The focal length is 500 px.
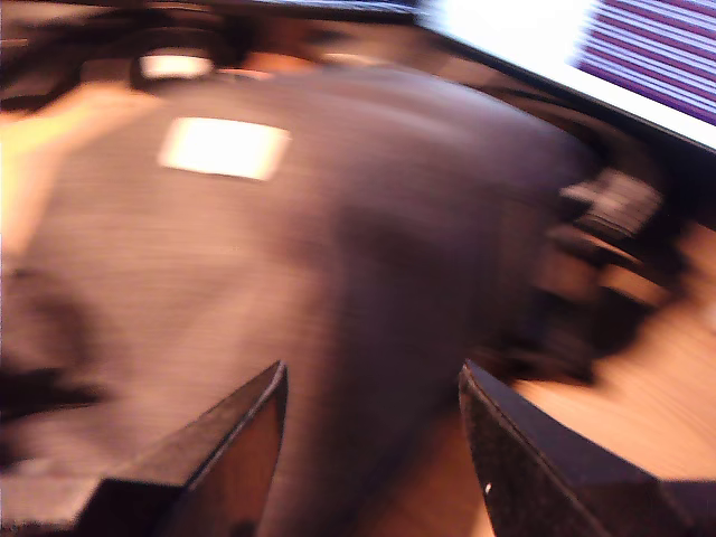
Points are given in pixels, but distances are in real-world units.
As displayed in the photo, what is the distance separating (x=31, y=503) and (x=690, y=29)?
19.95 inches

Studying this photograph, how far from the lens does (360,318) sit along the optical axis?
257 millimetres

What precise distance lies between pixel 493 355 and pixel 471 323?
37mm

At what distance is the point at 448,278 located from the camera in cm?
29.6

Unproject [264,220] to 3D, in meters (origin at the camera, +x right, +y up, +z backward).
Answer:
(-0.054, 0.027, -0.272)

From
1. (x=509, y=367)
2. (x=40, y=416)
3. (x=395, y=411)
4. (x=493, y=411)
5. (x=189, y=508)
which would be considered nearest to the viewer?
(x=189, y=508)

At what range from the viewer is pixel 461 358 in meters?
0.299

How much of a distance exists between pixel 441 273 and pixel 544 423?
0.650ft

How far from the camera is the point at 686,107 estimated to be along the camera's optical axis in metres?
0.436

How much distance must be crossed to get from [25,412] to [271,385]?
0.517 feet

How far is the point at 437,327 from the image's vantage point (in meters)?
0.286

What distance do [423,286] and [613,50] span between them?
332 mm

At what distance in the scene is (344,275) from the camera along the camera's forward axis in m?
0.263

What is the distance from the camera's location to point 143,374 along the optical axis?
0.231 meters

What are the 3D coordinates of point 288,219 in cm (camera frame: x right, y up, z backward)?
(-4.2, 2.8, -27.3)

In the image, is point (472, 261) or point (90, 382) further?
point (472, 261)

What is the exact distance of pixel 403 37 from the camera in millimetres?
649

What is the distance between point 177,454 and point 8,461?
6.34 inches

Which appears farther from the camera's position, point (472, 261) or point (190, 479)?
point (472, 261)

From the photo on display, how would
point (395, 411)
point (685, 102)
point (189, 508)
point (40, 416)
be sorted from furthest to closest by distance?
1. point (685, 102)
2. point (395, 411)
3. point (40, 416)
4. point (189, 508)

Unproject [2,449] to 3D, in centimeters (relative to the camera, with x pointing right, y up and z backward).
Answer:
(-14.3, -7.0, -19.8)

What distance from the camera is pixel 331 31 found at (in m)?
0.690

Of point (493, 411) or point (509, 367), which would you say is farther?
point (509, 367)
